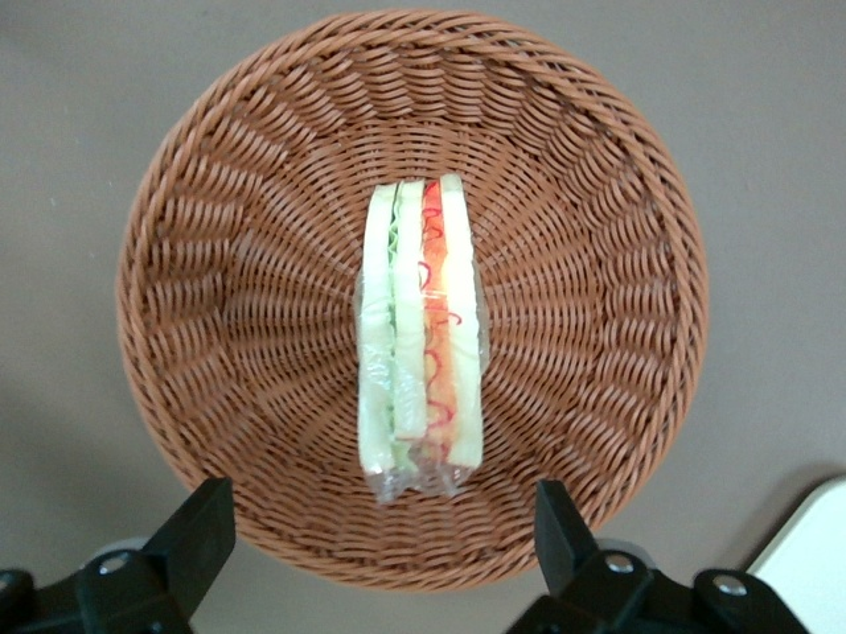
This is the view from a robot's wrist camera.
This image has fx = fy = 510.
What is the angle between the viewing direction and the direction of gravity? 9 deg
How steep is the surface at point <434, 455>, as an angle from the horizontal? 12 deg
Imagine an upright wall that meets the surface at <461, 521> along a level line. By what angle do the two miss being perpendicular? 57 deg
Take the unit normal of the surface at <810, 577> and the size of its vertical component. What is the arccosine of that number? 1 deg
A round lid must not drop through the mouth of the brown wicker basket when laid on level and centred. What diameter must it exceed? 27cm
